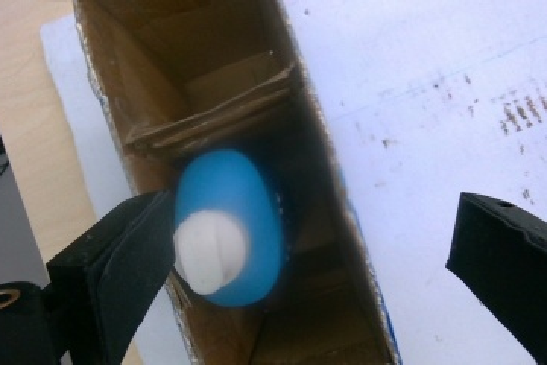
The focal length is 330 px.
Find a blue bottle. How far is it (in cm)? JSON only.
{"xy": [227, 238], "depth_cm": 13.4}
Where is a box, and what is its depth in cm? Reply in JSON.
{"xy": [198, 67], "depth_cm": 31.7}
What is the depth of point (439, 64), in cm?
32.7
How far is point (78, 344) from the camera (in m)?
0.062
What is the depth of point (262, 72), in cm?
33.3
